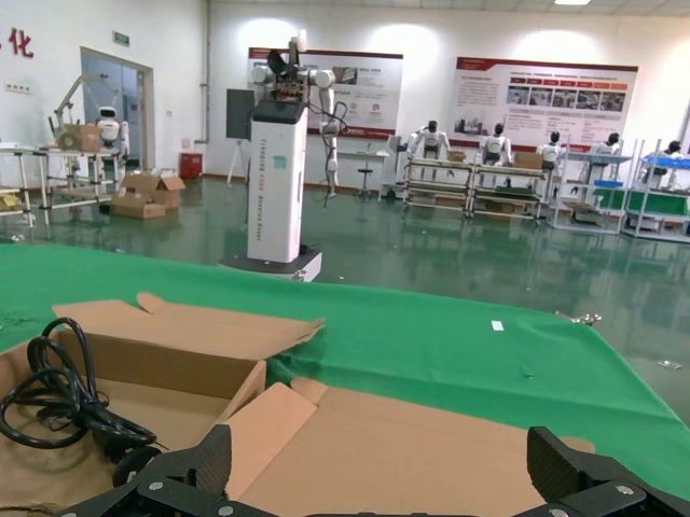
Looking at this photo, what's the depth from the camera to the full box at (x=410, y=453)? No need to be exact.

0.4 m

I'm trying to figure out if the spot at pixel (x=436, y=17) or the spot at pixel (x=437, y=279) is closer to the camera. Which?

The spot at pixel (x=437, y=279)

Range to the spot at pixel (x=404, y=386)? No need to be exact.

0.5 m

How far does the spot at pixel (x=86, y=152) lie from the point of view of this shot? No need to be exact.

4.5 m

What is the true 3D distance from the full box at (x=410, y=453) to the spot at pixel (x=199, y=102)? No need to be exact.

7.5 m

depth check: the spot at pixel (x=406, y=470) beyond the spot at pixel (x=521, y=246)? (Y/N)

N

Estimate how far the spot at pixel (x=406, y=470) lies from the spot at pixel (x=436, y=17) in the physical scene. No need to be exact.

6.9 m

